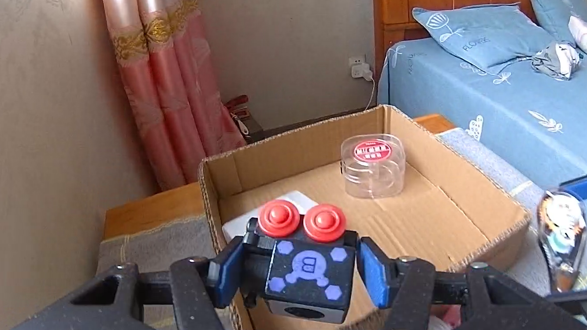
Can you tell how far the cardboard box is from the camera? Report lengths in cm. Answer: around 32.4 centimeters
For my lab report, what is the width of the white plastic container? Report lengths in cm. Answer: around 7.3 centimeters
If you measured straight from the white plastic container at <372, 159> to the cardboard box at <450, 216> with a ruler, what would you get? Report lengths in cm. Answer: around 10.8 centimeters
